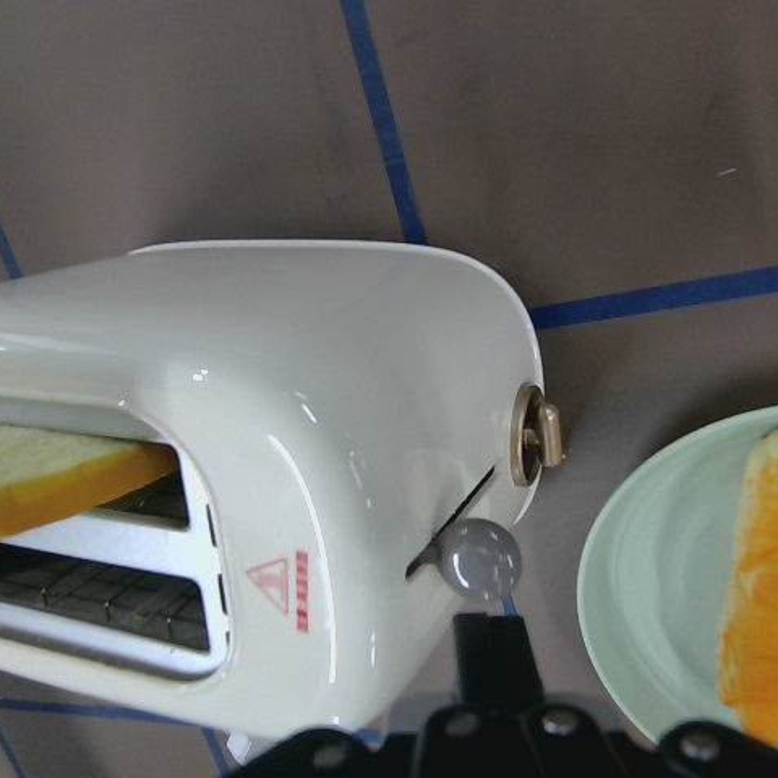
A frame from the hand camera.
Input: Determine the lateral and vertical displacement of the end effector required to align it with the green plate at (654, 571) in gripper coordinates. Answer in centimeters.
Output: Move the gripper 8.6 cm right and 4.3 cm down.
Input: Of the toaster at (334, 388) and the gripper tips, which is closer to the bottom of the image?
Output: The gripper tips are nearer the bottom of the image than the toaster at (334, 388).
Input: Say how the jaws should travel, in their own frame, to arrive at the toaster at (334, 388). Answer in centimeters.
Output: Using the gripper's own axes, the move from the fingertips to the toaster at (334, 388) is 3.6 cm left, 5.5 cm up and 3.3 cm forward.
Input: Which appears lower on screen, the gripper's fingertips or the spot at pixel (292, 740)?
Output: In the 2D image, the spot at pixel (292, 740) appears lower than the gripper's fingertips.
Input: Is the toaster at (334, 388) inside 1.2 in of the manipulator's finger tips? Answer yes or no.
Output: No
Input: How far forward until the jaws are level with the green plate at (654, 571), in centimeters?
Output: That'd be 17.4 cm.
